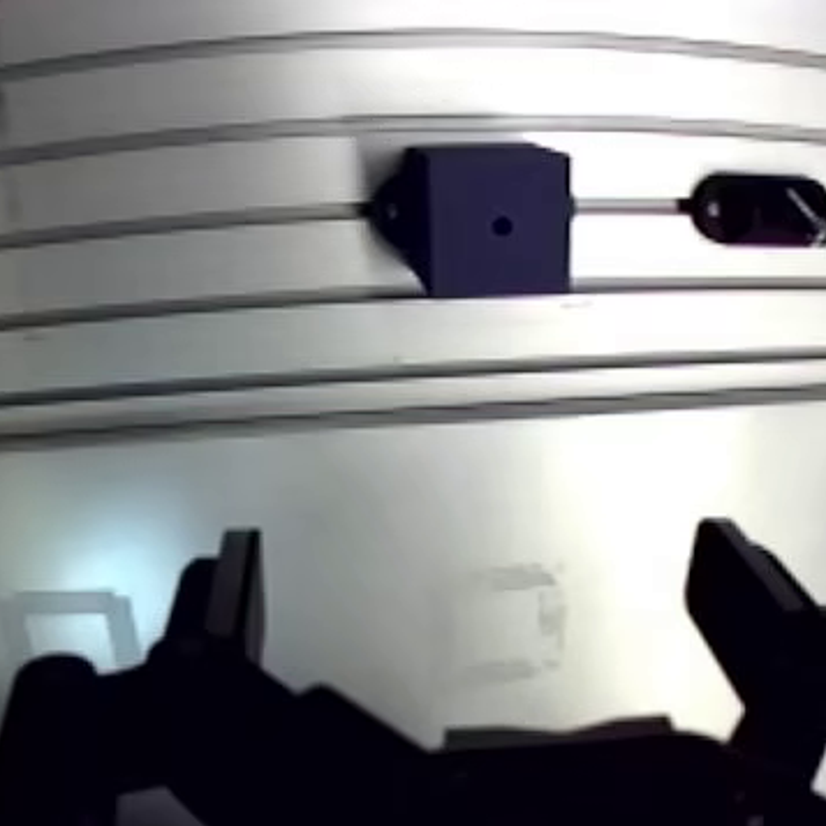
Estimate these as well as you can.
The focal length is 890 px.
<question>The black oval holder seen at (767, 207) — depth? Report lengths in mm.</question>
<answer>479 mm</answer>
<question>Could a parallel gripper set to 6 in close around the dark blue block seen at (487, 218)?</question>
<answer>yes</answer>
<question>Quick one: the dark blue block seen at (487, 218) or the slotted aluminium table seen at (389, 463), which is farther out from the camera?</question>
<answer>the slotted aluminium table</answer>
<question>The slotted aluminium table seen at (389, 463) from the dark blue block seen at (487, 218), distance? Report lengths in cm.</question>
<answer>17.7 cm</answer>
